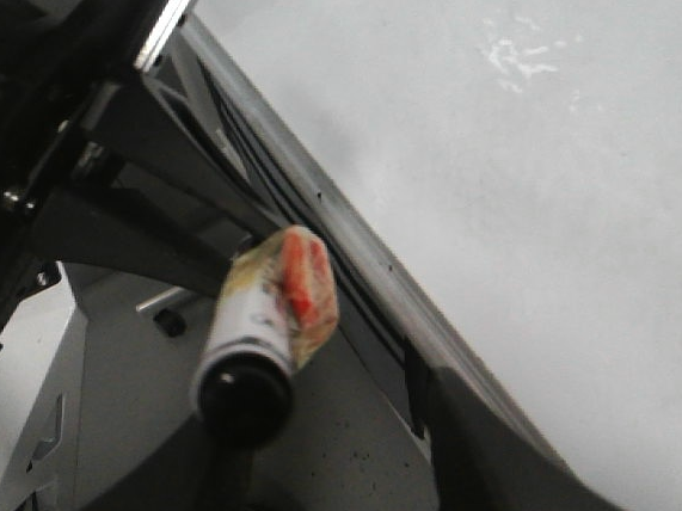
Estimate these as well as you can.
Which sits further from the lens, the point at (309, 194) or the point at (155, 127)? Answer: The point at (309, 194).
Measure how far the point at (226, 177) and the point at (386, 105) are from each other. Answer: 133 millimetres.
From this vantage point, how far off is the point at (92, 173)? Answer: 178 millimetres.
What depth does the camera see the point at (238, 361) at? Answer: 86 millimetres.
